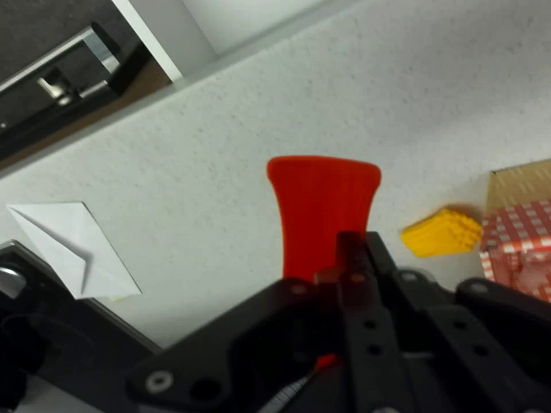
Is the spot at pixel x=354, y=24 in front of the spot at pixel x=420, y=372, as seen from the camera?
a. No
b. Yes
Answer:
a. No
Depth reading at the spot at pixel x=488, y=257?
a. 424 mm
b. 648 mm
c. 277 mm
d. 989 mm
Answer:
c. 277 mm
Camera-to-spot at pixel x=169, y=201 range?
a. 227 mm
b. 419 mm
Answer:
b. 419 mm
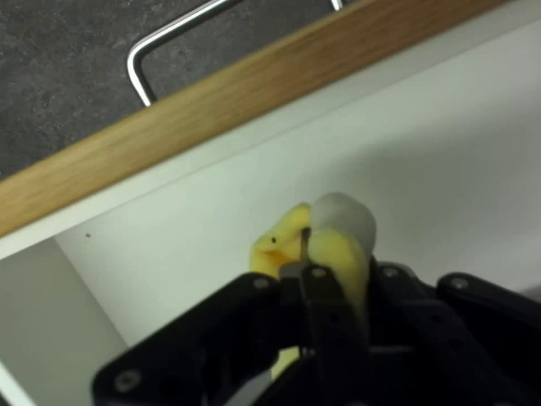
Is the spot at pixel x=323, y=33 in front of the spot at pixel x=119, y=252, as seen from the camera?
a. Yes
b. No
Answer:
a. Yes
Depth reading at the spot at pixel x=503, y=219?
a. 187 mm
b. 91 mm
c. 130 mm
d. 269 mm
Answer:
d. 269 mm
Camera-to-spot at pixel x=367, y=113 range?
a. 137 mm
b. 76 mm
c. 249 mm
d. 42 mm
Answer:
c. 249 mm
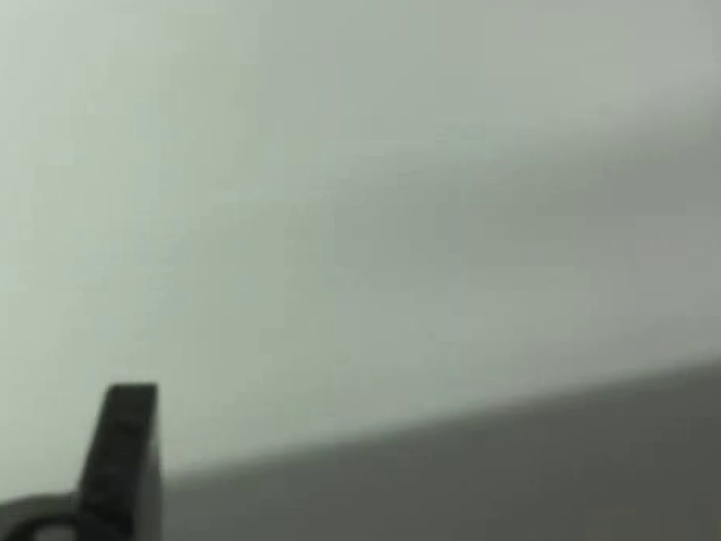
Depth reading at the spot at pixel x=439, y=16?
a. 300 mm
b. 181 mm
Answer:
a. 300 mm
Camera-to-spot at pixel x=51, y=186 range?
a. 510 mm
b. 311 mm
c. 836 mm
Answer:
b. 311 mm
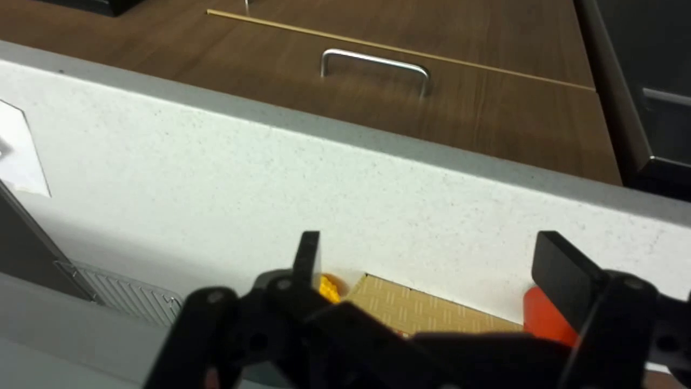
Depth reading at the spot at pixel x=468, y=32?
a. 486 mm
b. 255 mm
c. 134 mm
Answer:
a. 486 mm
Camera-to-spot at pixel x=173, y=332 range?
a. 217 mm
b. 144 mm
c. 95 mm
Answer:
c. 95 mm
